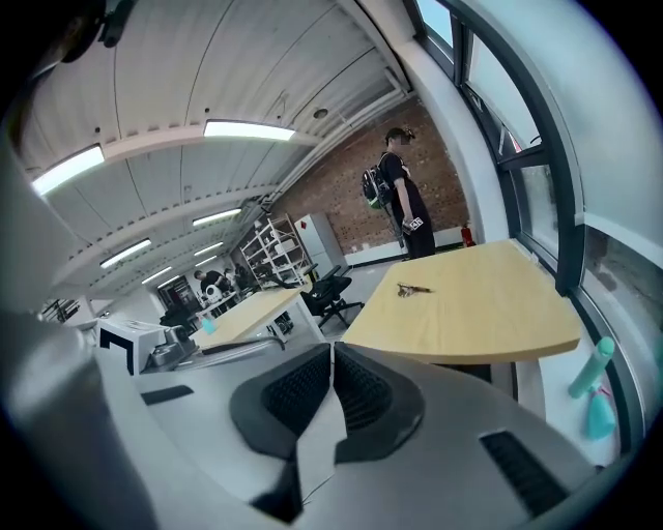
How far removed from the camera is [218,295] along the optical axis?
3043mm

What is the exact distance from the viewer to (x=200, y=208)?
2635 mm

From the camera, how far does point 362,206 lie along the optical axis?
2.989 meters

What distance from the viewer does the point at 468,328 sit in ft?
0.921

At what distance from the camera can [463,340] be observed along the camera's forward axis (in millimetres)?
265

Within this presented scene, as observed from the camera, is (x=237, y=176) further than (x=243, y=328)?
Yes

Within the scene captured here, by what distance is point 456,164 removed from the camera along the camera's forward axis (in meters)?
1.561

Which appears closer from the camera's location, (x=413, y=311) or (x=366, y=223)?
(x=413, y=311)

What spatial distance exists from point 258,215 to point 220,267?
2869mm

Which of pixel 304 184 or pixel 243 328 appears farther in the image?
pixel 304 184

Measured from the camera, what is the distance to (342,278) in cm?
180.9

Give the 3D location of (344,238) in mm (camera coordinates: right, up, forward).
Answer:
(303, 598, 3538)

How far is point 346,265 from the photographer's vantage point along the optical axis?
12.143 ft

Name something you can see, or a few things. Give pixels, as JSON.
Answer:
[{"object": "person", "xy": [399, 190]}]

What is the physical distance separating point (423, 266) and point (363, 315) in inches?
15.56

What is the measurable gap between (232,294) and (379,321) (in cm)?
359.1

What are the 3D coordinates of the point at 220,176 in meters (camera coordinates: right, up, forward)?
(-2.142, 1.706, 2.414)

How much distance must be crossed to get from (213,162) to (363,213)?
2877 mm
